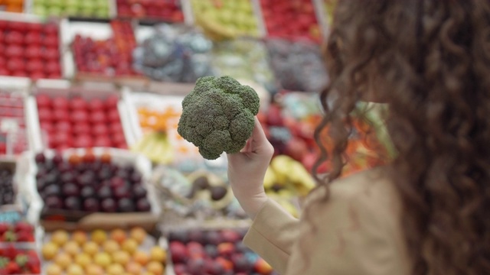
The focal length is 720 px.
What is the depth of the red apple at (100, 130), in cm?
401.2
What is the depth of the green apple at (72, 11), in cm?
502.7
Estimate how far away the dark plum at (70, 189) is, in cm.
319.3
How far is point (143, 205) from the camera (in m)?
3.29
